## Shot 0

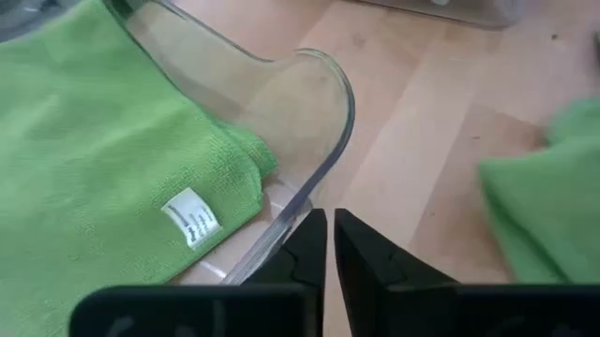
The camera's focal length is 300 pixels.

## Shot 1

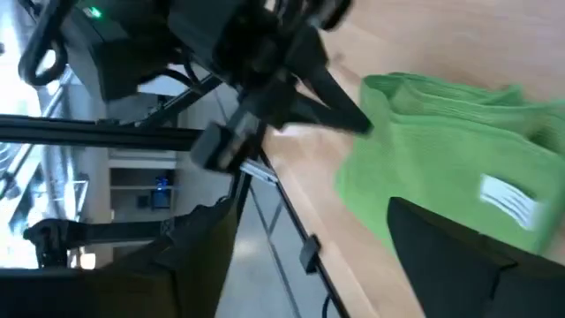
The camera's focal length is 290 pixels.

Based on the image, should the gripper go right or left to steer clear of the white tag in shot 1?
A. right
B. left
B

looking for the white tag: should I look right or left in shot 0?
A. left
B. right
A

